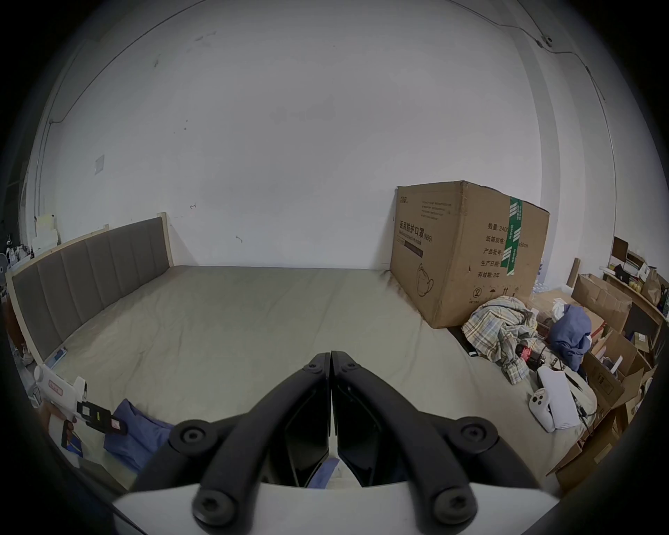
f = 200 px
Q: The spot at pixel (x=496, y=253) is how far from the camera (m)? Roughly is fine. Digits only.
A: 0.53
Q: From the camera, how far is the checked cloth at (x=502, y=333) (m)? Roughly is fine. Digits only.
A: 0.44
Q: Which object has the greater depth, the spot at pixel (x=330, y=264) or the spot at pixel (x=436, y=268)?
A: spot at pixel (x=330, y=264)
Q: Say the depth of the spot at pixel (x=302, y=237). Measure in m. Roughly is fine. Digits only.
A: 1.12
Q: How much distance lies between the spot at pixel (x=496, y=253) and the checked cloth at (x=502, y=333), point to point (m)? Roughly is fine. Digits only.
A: 0.27
